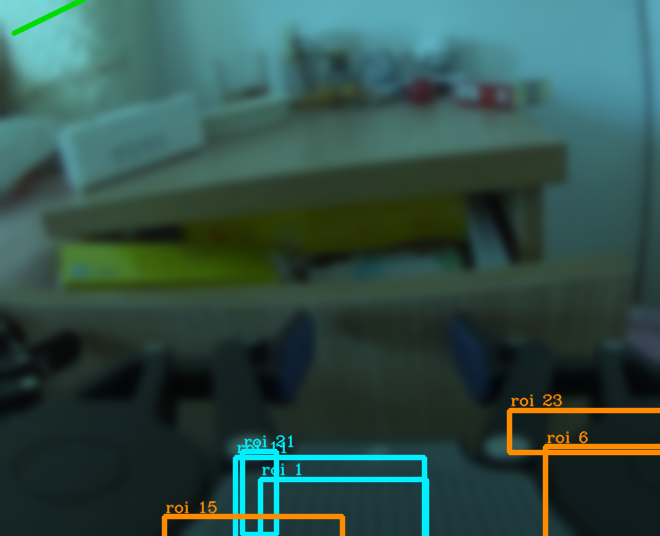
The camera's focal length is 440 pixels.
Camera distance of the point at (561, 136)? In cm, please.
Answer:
61.9 centimeters.
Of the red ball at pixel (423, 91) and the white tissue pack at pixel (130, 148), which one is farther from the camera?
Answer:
The red ball.
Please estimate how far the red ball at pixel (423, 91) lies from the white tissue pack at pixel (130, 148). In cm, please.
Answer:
29.9 centimeters.
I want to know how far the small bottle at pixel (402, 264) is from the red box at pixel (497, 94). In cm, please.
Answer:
16.7 centimeters.
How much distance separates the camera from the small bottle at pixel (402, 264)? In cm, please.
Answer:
34.8 centimeters.
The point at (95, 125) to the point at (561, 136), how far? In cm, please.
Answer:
65.5 centimeters.
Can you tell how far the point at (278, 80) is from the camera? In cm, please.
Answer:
64.8 centimeters.
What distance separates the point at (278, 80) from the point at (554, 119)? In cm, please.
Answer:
45.0 centimeters.
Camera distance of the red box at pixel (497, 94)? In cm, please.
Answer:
33.5 centimeters.
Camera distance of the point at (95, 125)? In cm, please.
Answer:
33.0 centimeters.
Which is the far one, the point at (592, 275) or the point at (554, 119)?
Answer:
The point at (554, 119).
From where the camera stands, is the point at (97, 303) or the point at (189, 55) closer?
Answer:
The point at (97, 303).
